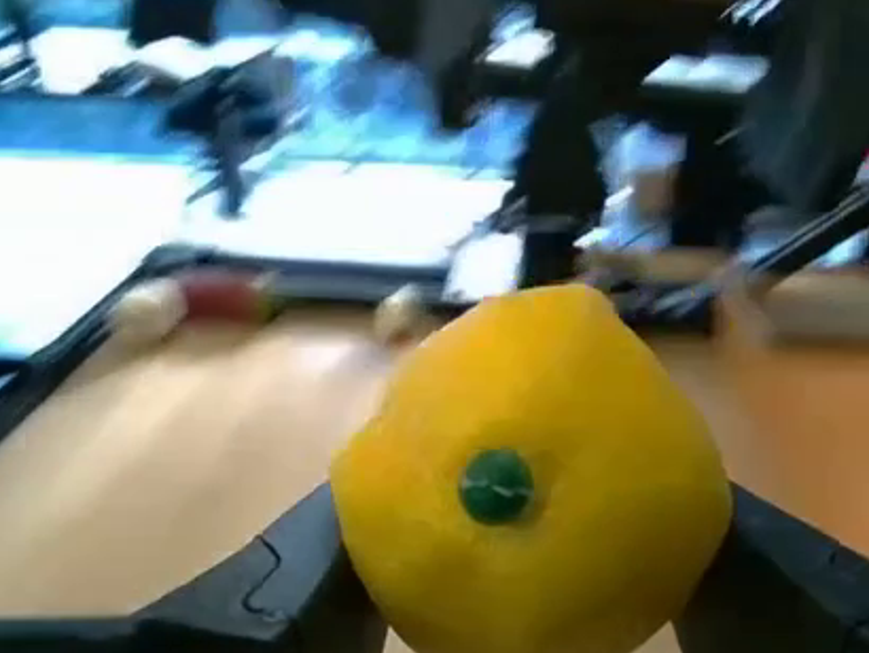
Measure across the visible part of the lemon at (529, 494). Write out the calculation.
Physical span ≈ 3.8 cm
Opposite edges: (380, 605), (674, 387)
Span in the image = √((674 - 380)² + (605 - 387)²) = 366 px
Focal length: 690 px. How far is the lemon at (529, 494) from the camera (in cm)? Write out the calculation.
Depth = focal length × physical span / span in the image = 690 × 3.8 / 366 = 7.2 cm
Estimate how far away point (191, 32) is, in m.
2.07
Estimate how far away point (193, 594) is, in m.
0.06
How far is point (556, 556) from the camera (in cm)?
6.6
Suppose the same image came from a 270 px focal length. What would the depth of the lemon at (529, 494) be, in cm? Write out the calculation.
Depth = focal length × physical span / span in the image = 270 × 3.8 / 366 = 2.8 cm
